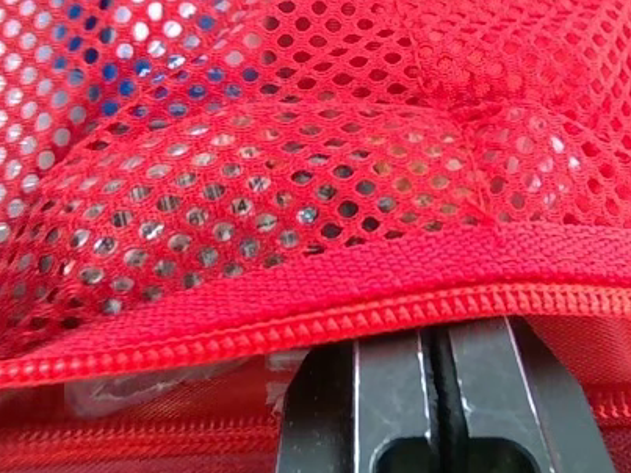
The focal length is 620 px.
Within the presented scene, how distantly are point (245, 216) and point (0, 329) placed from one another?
0.045 meters

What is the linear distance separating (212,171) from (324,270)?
0.031 meters

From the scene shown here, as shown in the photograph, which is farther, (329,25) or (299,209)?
(329,25)

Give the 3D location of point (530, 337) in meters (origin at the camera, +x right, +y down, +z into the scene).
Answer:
(0.024, 0.011, 0.068)

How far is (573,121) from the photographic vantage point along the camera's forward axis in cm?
9.8

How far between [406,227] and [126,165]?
0.167ft

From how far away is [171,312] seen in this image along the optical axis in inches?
3.16

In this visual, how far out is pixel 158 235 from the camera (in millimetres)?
98

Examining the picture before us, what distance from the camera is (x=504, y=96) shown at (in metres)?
0.100

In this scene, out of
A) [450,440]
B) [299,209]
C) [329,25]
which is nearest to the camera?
[450,440]

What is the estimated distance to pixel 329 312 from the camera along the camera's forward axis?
70 mm

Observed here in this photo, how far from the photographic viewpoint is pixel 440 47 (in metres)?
0.107

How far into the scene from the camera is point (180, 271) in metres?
0.096

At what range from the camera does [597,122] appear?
10.0 centimetres

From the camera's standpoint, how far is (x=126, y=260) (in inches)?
3.89

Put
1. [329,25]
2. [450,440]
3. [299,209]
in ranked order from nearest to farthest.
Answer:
[450,440] → [299,209] → [329,25]

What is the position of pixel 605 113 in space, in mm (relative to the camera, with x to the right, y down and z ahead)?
(49, -21, 101)

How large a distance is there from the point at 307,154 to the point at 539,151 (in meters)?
0.035

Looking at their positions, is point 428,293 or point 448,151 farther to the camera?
point 448,151

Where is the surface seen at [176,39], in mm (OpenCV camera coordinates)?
(-27, -38, 118)

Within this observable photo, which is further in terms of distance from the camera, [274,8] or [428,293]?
[274,8]

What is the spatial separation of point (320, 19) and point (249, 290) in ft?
0.199

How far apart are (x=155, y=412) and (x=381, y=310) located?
0.149 feet
